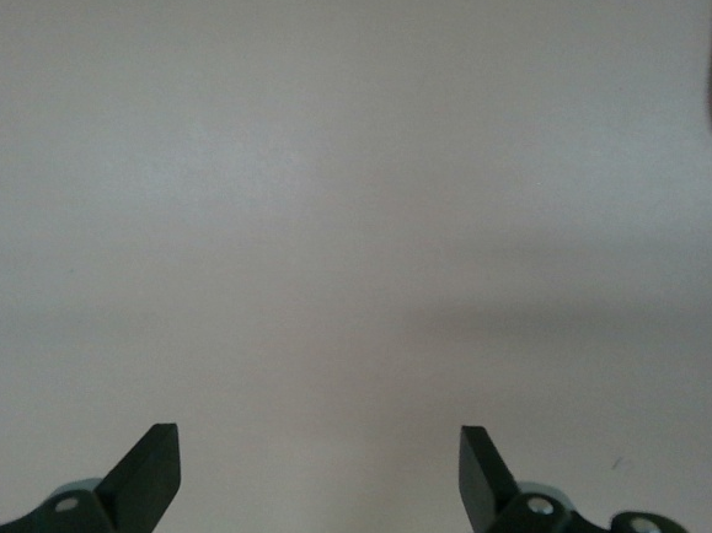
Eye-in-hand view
Q: Which is the more distant of the point at (121, 477) and the point at (43, 425)?
A: The point at (43, 425).
Q: From where this photo was taken, how far away is the point at (373, 231)?
A: ~23.2 inches.
Q: What's the camera's distance to the point at (236, 150)?
A: ~22.9 inches.
Q: The point at (560, 206) — depth?
A: ~22.8 inches.
Q: Please report the distance between the lens and the point at (684, 416).
A: ~24.0 inches.
Q: I want to know how far the point at (223, 101) is from the camera.
A: ~22.7 inches.
Q: Between the point at (43, 425) and the point at (236, 150), how far is it?
A: ~18.3 inches.
